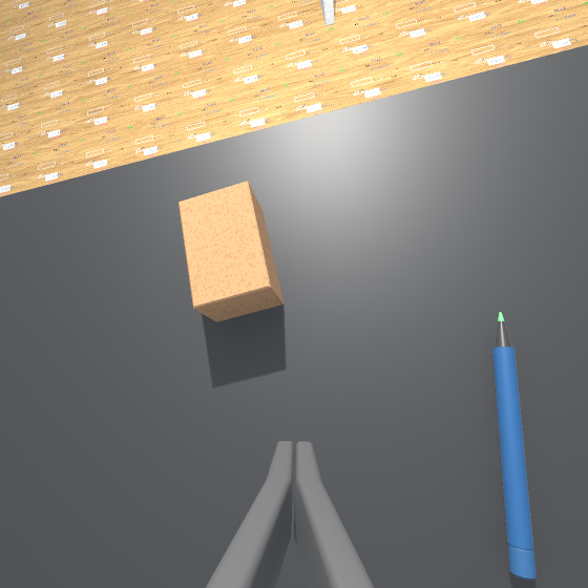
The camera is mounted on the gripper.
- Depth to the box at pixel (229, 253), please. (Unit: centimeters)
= 19.8
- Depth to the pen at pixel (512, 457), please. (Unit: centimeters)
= 17.1
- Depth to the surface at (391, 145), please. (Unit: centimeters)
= 23.9
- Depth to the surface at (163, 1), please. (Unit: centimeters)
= 172.7
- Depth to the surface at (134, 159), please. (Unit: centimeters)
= 148.6
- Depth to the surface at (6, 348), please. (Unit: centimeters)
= 24.6
